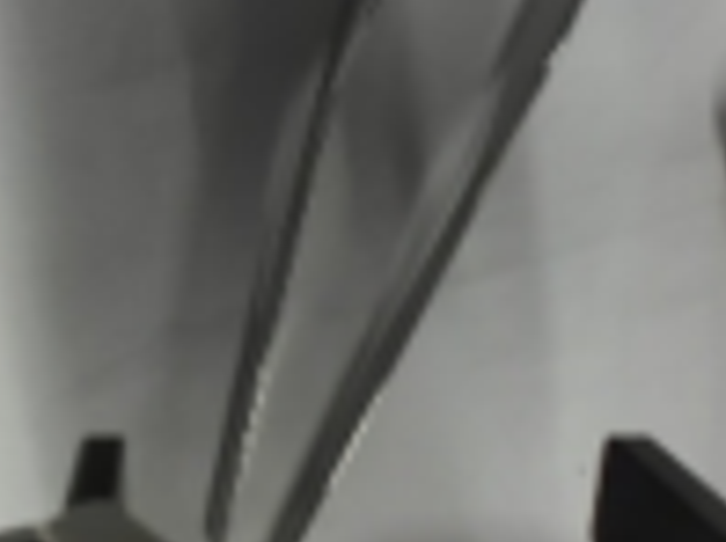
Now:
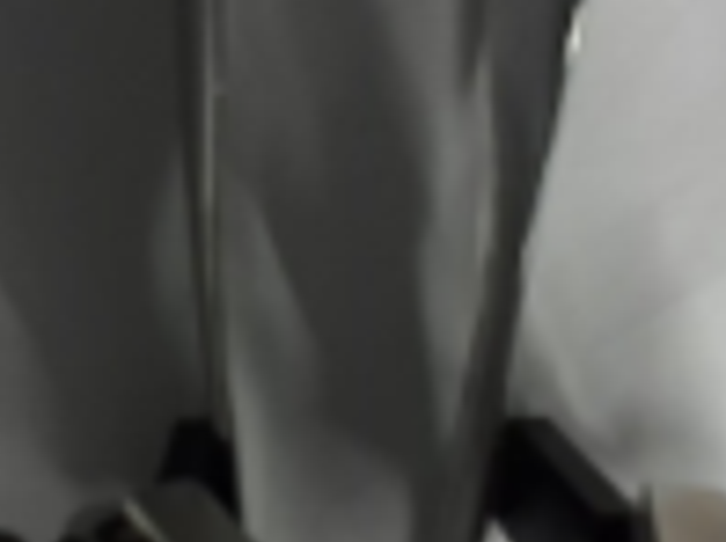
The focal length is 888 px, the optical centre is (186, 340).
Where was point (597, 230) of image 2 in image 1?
[558, 192]
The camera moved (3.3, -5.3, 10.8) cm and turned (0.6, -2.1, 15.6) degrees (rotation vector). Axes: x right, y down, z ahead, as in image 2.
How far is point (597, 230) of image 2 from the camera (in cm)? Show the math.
In image 1: (558, 192)
Lens distortion: small
Corrected for the turn = (558, 192) rotated by (-0.6, 2.1, -15.6) degrees = (542, 99)
Disparity in y = 99 − 230 = -131 px
Pixels from centre = 99 − 340 = -241 px
Depth = (focal length × move down − pixels from centre × move ahead) / disparity = (888 × (-5.3) − (-241) × 10.8) / (-131) = (-4706.4 − (-2602.8)) / (-131) = -2103.6 / (-131) = 16.1 cm
